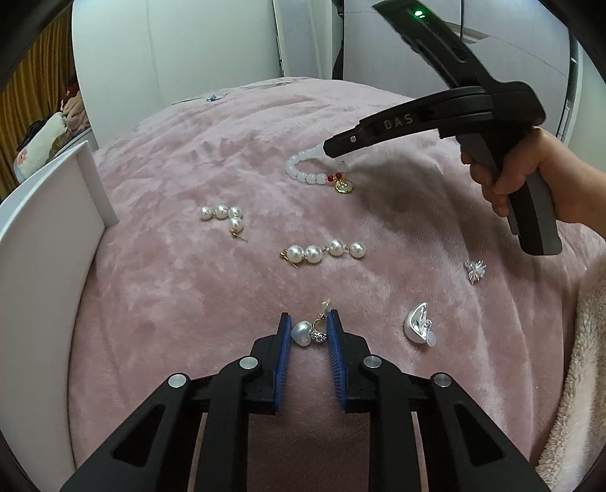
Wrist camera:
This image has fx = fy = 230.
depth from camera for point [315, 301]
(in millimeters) 138 millimeters
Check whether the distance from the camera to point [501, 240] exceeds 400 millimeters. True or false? false
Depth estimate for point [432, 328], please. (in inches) 5.0 inches
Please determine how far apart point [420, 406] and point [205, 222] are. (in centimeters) 19.0 centimeters
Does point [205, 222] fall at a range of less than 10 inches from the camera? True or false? true
